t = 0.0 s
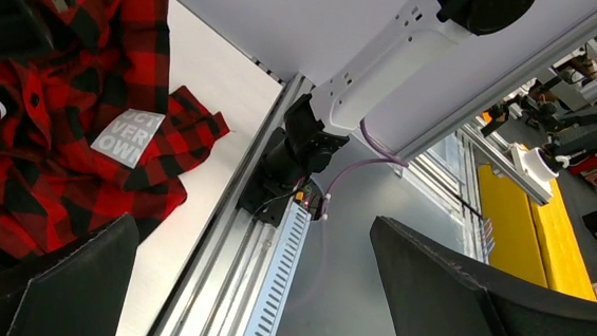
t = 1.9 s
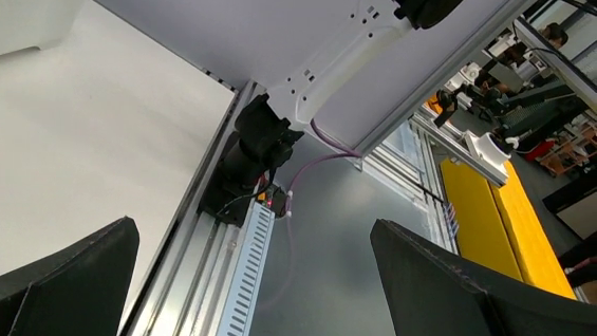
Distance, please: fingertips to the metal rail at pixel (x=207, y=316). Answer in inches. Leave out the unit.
14.6
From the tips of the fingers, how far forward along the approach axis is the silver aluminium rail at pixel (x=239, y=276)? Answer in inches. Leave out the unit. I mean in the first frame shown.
6.2
